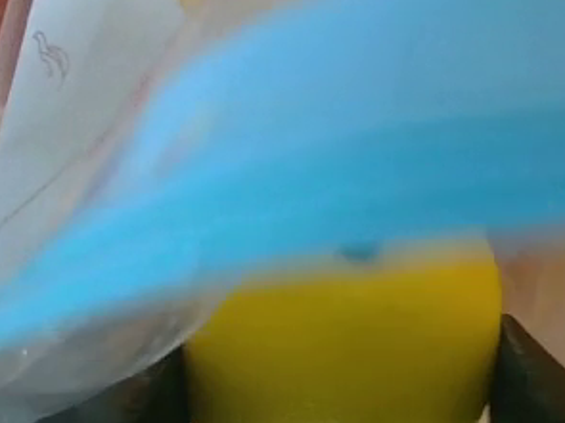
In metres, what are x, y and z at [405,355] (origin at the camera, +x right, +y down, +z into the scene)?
(0.018, 0.021, 0.107)

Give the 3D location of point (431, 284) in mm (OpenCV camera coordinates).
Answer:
(22, 11, 107)

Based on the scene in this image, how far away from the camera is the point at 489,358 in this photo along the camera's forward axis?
11.6 cm

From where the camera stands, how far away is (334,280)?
0.10 m

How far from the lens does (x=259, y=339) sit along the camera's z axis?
10.8 cm

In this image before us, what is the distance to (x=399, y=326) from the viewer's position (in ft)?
0.35

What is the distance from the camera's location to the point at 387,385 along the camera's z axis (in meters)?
0.11

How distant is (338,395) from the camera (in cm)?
10.7

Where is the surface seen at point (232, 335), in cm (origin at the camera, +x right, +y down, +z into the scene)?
(-0.7, 1.8, 11.0)

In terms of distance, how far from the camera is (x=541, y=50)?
0.493 feet

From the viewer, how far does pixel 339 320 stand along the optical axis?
0.11 metres

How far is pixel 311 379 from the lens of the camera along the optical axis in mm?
107
